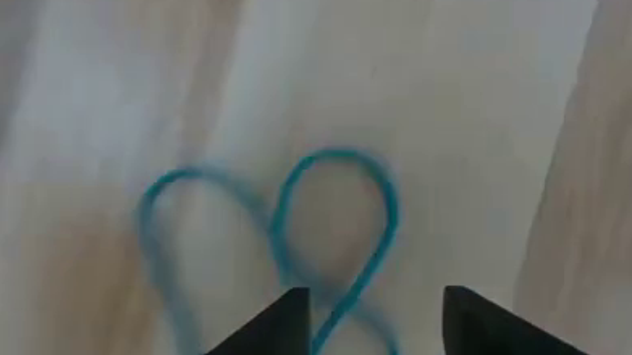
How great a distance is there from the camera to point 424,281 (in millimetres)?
135

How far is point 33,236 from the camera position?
12.5cm

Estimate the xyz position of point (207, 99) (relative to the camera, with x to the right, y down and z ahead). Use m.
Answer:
(-0.026, -0.019, 0.129)

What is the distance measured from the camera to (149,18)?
127 millimetres

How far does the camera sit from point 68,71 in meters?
0.125

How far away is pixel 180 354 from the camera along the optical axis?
0.129m

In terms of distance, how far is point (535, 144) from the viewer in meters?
0.137

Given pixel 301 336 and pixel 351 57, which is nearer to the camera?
pixel 301 336

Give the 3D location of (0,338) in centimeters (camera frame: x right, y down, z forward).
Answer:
(-7.6, 3.9, 12.5)

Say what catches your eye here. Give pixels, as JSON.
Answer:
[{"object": "grey-blue band", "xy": [283, 273]}]

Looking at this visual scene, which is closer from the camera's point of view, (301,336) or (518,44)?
(301,336)

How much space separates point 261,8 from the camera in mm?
130

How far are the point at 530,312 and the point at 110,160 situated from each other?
0.116 metres

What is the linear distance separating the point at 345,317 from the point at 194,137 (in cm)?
5.9

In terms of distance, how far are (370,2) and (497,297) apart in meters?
0.083

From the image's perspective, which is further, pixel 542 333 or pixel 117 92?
pixel 117 92

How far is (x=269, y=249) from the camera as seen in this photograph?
0.131 meters

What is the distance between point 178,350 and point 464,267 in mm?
77
